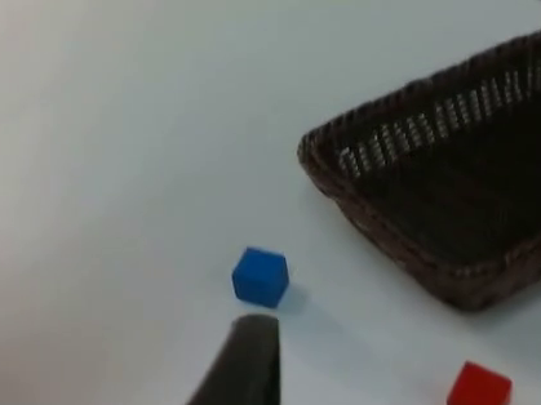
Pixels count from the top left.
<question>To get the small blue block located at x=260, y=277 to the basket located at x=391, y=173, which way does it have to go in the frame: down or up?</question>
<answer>Up.</answer>
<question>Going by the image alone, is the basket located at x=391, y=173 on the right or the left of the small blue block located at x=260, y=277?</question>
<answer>Right.</answer>
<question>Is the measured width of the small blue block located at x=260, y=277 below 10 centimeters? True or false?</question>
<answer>True.</answer>
